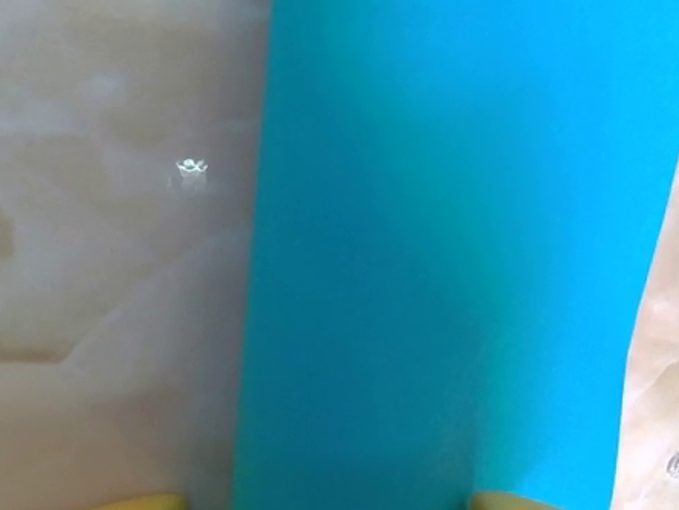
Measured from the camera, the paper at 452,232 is 9.9 centimetres away.
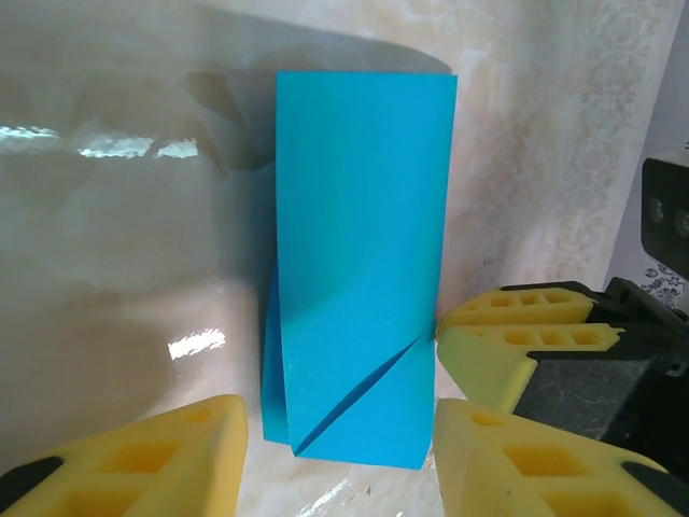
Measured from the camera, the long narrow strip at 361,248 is 11.2 centimetres away.
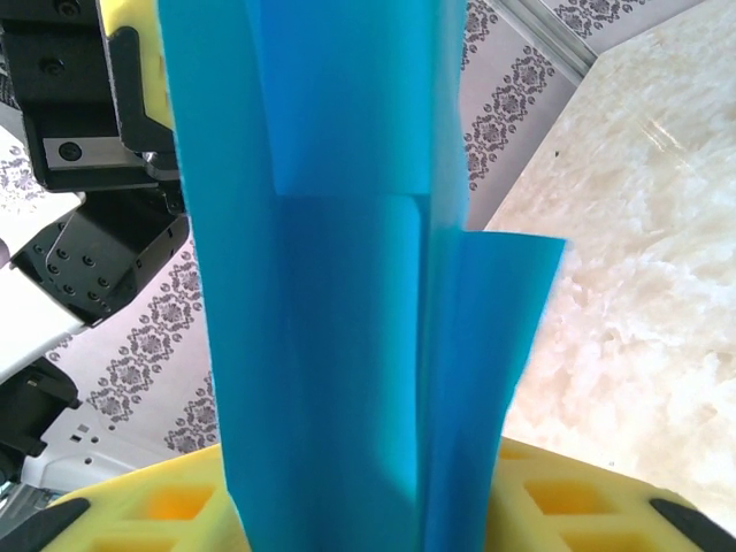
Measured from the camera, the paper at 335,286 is 5.3 centimetres away.
